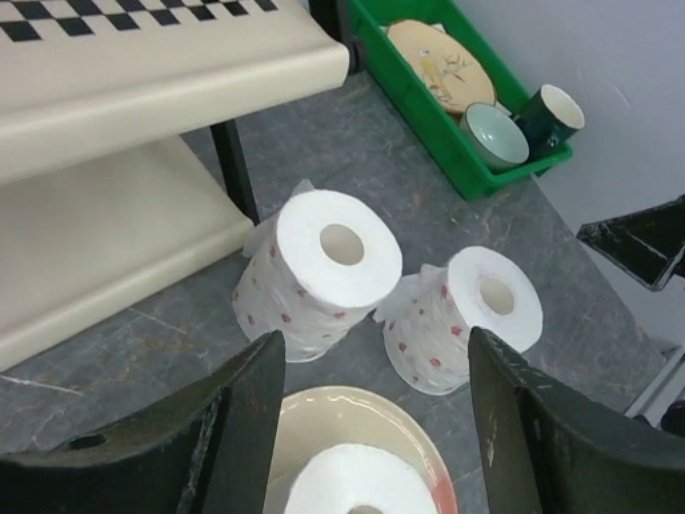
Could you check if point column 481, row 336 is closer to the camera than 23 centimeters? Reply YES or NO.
YES
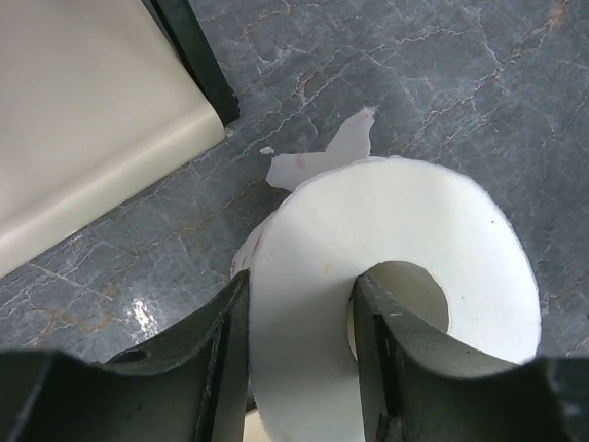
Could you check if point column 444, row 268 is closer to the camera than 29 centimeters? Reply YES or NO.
YES
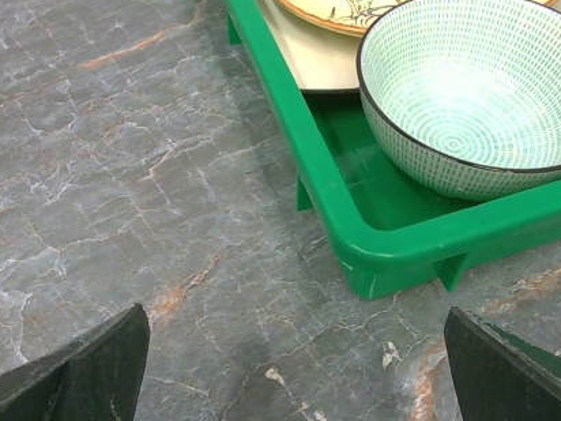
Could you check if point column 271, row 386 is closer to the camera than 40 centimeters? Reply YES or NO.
YES
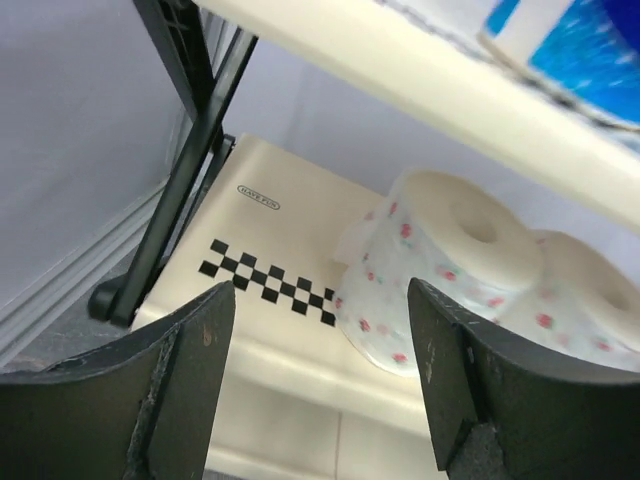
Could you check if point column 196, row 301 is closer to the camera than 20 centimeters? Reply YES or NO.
YES
